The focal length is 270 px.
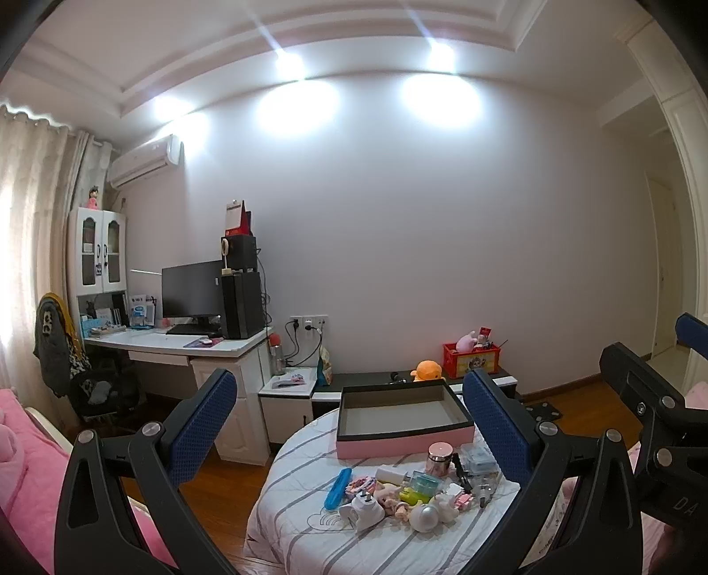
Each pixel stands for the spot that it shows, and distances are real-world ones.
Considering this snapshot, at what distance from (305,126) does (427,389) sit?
1791 millimetres

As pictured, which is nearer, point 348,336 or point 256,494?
point 256,494

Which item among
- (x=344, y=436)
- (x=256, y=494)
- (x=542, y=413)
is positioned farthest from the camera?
(x=542, y=413)

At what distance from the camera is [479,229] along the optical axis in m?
1.608

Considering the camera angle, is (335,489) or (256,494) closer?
(335,489)

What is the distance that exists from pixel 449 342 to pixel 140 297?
2.421 meters

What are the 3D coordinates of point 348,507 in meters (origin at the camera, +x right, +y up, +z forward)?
(0.003, -0.318, 0.308)

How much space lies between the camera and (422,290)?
1.659 meters

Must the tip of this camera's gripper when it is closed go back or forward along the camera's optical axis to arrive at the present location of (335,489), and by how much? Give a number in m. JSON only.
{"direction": "forward", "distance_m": 0.236}

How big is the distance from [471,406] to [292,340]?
1.699m

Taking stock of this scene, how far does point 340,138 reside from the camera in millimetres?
1636

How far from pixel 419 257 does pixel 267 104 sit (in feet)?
5.270

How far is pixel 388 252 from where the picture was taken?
165.8 cm

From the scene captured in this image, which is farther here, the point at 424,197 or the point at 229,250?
the point at 424,197

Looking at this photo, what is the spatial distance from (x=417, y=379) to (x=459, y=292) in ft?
2.045

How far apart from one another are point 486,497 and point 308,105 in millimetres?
2207

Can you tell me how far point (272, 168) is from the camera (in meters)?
1.681

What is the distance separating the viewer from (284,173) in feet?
5.502

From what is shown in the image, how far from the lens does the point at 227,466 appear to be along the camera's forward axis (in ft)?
4.060

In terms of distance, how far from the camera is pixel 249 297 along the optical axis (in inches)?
58.13

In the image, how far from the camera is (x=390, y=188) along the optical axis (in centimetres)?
163.3

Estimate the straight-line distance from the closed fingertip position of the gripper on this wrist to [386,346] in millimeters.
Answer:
1617

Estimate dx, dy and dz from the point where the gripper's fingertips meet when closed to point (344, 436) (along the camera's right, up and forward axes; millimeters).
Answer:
(-5, -242, 336)

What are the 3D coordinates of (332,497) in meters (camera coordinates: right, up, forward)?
(-0.023, -0.331, 0.346)

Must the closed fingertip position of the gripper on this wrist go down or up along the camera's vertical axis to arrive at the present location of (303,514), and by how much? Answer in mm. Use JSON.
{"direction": "down", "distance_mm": 310}

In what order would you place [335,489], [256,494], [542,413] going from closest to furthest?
[335,489] → [256,494] → [542,413]

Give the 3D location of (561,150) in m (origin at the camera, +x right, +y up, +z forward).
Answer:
(1.778, 1.168, 1.497)
